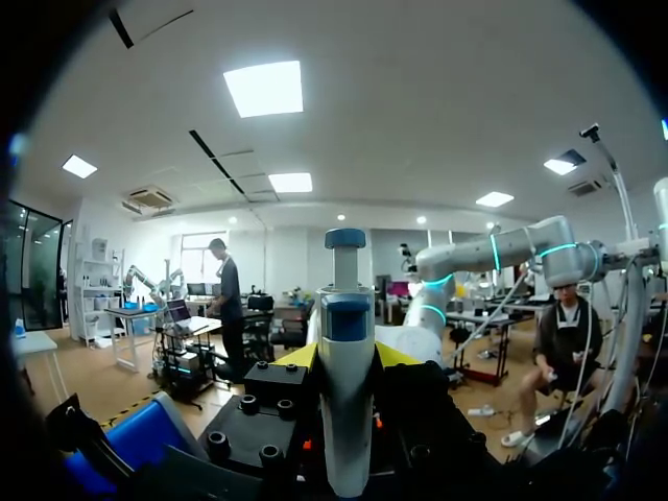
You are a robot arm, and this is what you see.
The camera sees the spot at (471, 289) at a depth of 3.97 m.
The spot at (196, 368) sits 1.88 m from the camera.
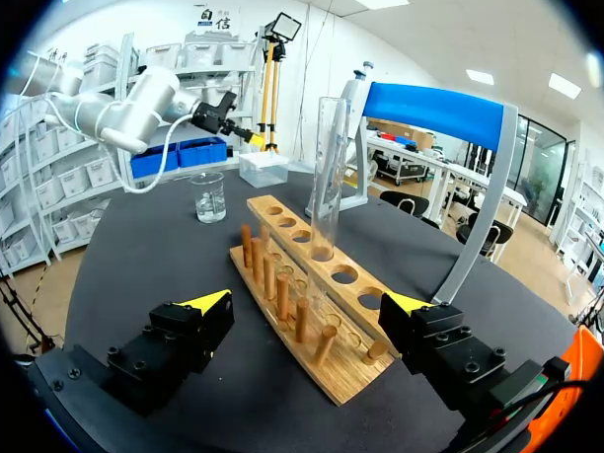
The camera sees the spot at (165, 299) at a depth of 0.21 m.
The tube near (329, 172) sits 0.14 m from the camera.
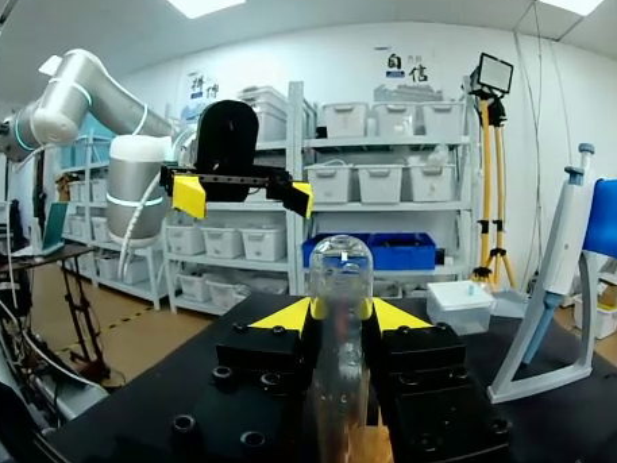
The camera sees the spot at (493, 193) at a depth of 1.92 m.
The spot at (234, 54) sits 2.43 m from the camera.
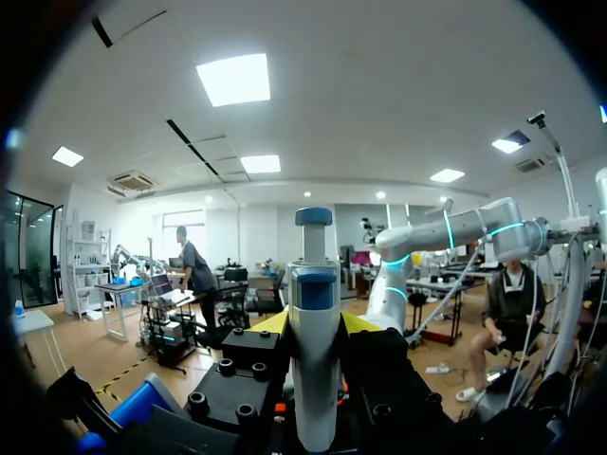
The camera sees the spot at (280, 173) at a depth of 3.57 m.
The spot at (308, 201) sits 5.17 m from the camera.
